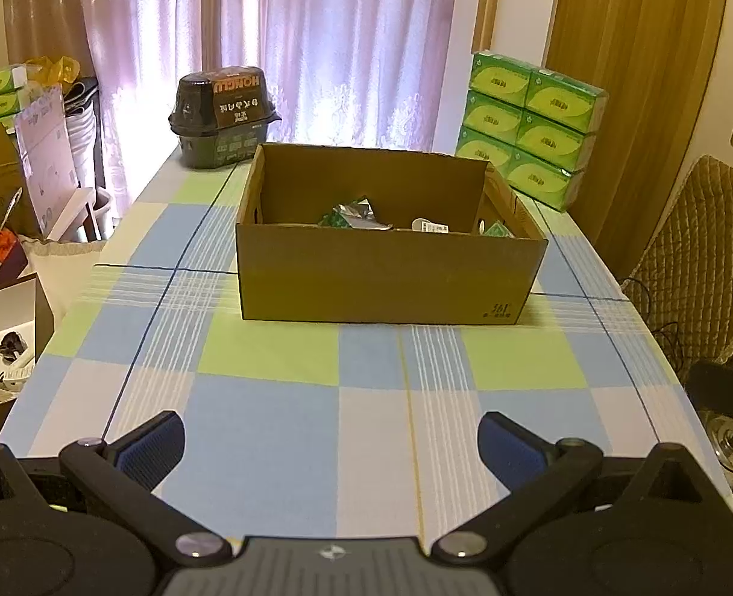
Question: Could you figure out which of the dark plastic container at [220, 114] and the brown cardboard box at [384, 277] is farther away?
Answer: I think the dark plastic container.

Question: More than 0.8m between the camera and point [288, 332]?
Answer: no

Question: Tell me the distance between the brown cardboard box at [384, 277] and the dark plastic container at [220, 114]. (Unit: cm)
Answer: 55.6cm or so.

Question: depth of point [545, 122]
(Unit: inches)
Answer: Its depth is about 32.1in.

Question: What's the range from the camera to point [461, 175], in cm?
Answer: 70.8cm or so.

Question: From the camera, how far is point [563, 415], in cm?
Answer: Close to 50.2cm.

